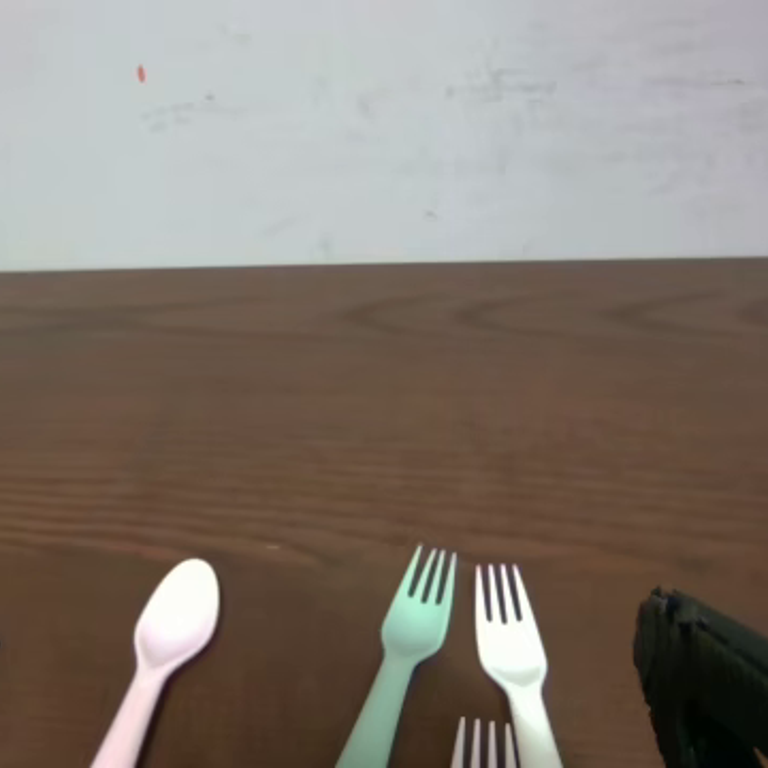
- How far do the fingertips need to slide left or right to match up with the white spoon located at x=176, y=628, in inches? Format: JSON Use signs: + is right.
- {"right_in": -2.1}
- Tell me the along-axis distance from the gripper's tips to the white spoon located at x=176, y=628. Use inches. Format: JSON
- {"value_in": 5.7}
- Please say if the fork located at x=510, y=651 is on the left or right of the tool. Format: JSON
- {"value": "right"}
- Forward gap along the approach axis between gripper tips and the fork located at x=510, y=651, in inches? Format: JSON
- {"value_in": 5.1}
